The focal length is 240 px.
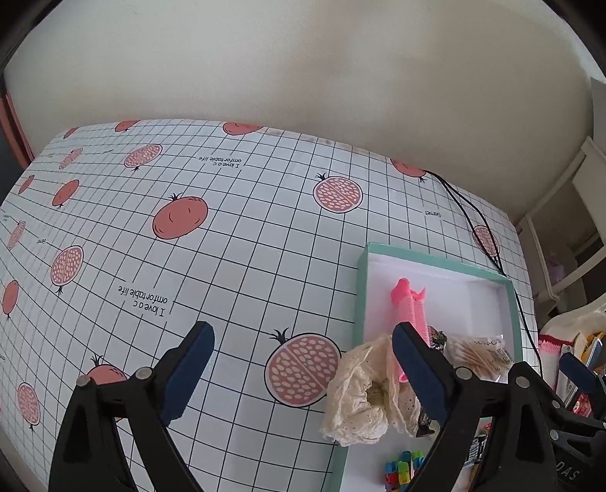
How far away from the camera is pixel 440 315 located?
0.737 ft

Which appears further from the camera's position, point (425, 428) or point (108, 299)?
point (108, 299)

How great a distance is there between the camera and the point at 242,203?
0.28 meters

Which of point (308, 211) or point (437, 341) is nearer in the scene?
point (437, 341)

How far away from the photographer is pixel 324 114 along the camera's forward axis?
0.39 meters

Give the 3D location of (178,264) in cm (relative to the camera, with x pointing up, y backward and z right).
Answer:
(-1.8, -22.3, -12.9)

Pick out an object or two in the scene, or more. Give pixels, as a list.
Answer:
- lace scrunchie (365, 395)

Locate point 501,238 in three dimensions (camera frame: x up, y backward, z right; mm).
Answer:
(20, -317, 356)

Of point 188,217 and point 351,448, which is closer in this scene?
point 351,448

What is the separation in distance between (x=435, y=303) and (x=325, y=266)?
13.3cm

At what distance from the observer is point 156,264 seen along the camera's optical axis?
0.22 m

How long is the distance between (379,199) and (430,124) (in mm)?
204

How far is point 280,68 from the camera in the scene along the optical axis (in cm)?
32.9

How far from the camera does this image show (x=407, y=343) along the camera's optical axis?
92 millimetres

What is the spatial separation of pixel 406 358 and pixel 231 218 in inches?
9.01

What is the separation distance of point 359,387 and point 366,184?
0.870ft

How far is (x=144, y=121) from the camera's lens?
1.228ft

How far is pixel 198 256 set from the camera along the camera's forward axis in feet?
0.76
